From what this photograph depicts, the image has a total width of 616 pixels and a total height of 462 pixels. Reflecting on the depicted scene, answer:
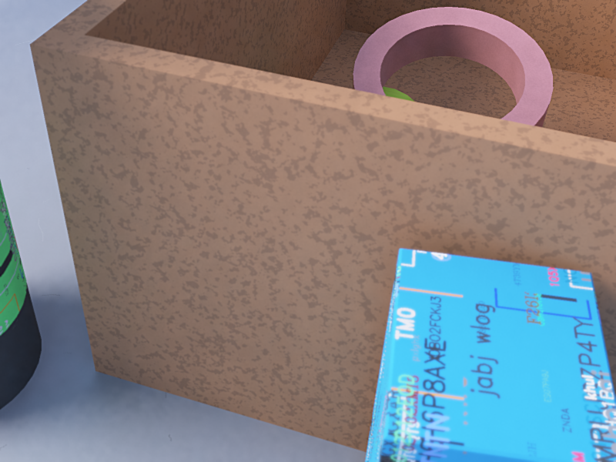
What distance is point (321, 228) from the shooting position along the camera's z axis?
10.80 inches

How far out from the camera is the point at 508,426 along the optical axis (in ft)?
0.659

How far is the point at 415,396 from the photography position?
0.207 meters

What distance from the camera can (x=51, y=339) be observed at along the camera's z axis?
388 millimetres

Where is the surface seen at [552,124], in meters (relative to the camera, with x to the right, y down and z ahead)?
(0.172, -0.075, 0.555)

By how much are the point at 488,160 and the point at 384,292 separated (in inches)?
2.72

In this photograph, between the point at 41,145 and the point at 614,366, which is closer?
the point at 614,366

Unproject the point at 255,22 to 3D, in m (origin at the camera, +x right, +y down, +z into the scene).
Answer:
(-0.029, -0.116, 0.437)

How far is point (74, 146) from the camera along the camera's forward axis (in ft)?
0.942

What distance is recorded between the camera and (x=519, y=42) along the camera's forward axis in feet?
1.397

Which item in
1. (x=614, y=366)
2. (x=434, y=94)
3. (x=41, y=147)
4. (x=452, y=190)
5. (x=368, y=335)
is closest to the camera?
(x=452, y=190)

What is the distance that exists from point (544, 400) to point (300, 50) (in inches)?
14.91

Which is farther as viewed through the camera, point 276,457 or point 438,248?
point 276,457

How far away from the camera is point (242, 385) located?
34.5 cm

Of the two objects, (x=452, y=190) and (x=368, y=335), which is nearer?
(x=452, y=190)

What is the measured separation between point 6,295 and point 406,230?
0.582 ft

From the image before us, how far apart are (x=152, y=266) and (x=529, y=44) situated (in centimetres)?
24.2

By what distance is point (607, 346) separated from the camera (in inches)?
10.51

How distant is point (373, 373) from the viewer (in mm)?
313

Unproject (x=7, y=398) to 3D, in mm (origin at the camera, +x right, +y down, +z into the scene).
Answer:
(-136, 76, 356)

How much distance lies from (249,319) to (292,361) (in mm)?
26

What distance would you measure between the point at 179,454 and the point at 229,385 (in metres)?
0.036

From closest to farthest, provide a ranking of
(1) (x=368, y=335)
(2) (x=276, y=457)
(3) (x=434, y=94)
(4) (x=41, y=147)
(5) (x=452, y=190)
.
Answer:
(5) (x=452, y=190), (1) (x=368, y=335), (2) (x=276, y=457), (4) (x=41, y=147), (3) (x=434, y=94)
